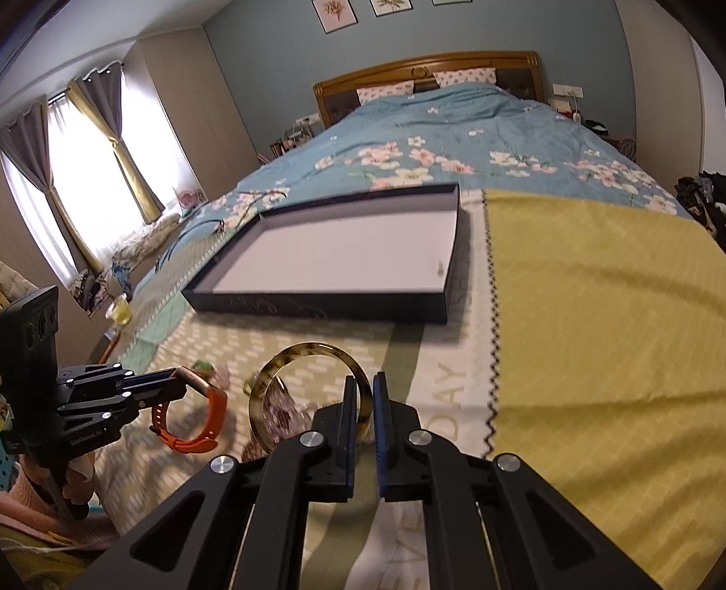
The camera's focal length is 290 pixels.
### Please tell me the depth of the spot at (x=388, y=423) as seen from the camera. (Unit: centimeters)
7.3

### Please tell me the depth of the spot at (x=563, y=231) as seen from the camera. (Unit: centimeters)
23.2

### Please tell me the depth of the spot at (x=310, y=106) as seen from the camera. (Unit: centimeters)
219.2

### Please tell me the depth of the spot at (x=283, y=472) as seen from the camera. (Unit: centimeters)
5.2

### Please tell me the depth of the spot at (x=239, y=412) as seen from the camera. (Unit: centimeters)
18.6

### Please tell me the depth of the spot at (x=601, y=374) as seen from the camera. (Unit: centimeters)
12.4

